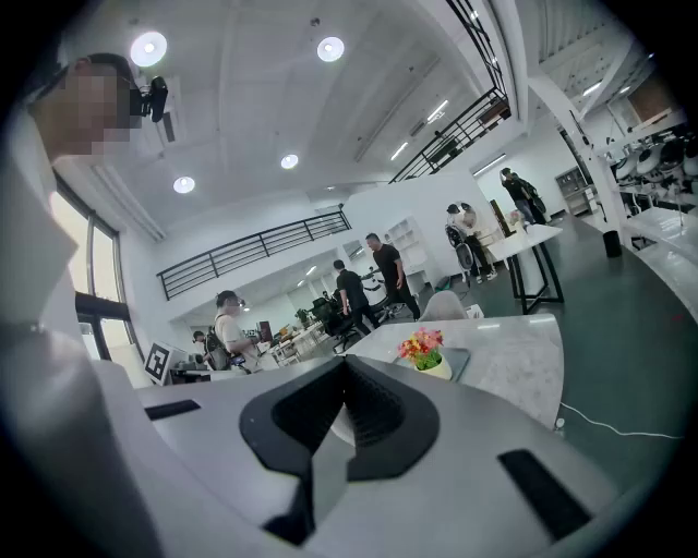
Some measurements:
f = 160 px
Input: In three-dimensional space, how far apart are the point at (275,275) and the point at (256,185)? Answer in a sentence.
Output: The distance separating the point at (275,275) and the point at (256,185) is roughly 2.96 meters.
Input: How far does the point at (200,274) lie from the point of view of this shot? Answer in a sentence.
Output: The camera depth at the point at (200,274) is 3.35 meters.
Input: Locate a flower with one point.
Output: (424,352)
